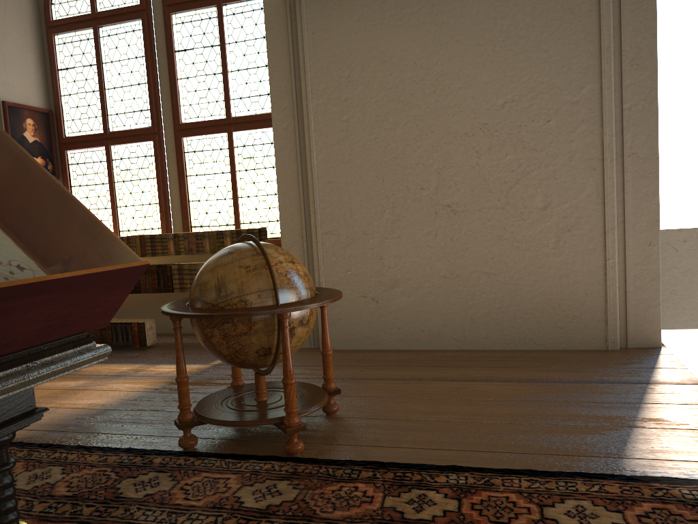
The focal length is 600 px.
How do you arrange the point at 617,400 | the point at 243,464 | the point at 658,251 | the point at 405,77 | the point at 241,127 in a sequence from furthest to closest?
the point at 241,127 > the point at 405,77 > the point at 658,251 > the point at 617,400 > the point at 243,464

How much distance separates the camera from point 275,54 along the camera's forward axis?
6868mm

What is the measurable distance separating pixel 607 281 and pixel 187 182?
5514 millimetres

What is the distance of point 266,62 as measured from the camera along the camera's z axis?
25.7 feet

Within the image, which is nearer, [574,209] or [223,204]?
[574,209]

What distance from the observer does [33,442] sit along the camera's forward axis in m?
4.50

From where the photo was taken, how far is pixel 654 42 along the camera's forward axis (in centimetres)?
581

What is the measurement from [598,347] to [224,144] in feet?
17.3

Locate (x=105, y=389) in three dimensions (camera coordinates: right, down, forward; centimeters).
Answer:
(-237, 112, 588)

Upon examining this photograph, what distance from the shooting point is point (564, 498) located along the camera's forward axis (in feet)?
10.1

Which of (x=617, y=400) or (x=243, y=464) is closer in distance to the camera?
(x=243, y=464)

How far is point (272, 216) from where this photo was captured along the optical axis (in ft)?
26.4

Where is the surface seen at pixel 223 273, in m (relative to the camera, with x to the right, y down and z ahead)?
(-0.83, -0.01, 3.98)

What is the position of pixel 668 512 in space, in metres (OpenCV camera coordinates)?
(1.52, 1.13, 2.88)

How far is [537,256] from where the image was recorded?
624 cm

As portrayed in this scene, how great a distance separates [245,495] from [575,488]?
70.0 inches

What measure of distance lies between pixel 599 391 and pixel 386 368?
6.51ft

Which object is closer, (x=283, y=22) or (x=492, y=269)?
(x=492, y=269)

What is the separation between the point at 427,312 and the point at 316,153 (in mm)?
2160

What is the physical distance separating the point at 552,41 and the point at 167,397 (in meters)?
5.02

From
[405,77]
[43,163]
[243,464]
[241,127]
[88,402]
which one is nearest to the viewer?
[243,464]

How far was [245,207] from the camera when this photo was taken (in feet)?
26.8

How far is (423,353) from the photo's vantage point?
651 cm
